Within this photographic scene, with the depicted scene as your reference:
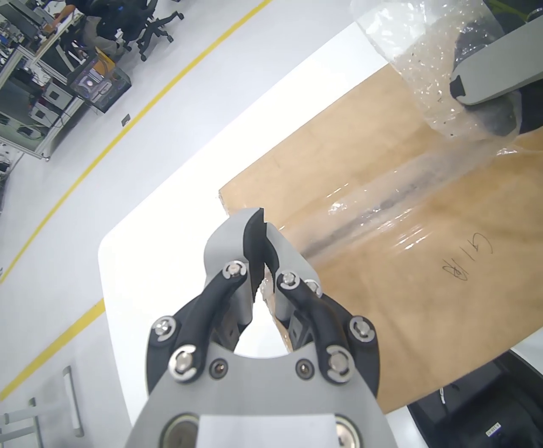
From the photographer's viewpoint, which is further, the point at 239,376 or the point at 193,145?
the point at 193,145

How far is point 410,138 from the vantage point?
16.5cm

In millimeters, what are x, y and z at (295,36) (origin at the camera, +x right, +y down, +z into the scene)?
(227, -1372, 1393)

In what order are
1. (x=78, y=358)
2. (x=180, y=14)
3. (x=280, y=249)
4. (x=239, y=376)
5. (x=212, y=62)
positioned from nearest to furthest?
(x=239, y=376), (x=280, y=249), (x=78, y=358), (x=212, y=62), (x=180, y=14)

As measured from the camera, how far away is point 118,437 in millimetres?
1066

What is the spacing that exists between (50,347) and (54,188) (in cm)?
179.4

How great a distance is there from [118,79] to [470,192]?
3.061m

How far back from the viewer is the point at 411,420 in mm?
429

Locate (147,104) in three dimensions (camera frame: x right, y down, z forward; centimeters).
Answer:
(-113.2, -118.3, 190.0)

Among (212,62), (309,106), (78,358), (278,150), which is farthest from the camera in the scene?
(212,62)

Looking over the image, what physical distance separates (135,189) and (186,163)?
1387 mm

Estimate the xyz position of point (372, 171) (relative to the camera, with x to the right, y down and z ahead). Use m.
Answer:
(0.092, -0.047, 0.170)

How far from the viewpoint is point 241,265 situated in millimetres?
88

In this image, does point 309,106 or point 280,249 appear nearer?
point 280,249

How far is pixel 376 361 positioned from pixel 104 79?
3.097 metres

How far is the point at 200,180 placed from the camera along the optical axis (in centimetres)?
48.1

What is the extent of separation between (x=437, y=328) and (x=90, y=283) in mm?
2062

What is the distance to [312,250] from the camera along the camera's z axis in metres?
0.172

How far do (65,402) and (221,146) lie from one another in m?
2.171

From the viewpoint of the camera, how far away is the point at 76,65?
1.982 meters

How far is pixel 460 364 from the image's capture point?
0.389 ft

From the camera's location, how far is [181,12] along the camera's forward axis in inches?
88.34

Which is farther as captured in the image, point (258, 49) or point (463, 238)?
point (258, 49)
